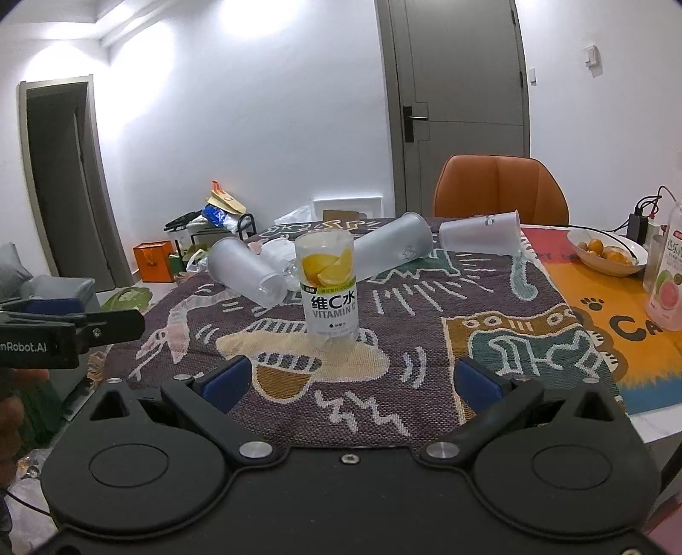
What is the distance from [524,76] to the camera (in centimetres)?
140.2

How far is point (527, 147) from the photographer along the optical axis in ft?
5.273

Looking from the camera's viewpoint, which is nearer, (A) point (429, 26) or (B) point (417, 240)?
(B) point (417, 240)

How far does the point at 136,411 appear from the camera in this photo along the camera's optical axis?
6.3cm

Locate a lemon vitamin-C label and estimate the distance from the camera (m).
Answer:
(329,292), 0.315 m

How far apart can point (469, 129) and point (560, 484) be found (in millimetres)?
1980

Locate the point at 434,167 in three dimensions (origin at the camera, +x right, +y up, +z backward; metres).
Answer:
(0.514, 0.695, -1.786)

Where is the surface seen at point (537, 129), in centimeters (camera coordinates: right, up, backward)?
(107.1, 87.2, -143.4)

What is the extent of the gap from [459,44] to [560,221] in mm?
1335

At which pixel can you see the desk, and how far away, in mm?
(497,288), 438 mm

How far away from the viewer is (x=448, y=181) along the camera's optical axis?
0.923 m

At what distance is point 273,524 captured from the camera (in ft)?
0.122

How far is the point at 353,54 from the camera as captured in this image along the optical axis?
5.089 feet

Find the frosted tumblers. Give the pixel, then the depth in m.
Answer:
[247,271], 0.465 m

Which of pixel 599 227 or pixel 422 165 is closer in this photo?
pixel 599 227

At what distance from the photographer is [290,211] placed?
6.833 ft

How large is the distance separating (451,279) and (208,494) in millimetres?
474

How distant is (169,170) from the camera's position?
2.089 m

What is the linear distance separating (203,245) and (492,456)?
234.3 centimetres

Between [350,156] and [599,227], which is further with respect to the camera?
[350,156]
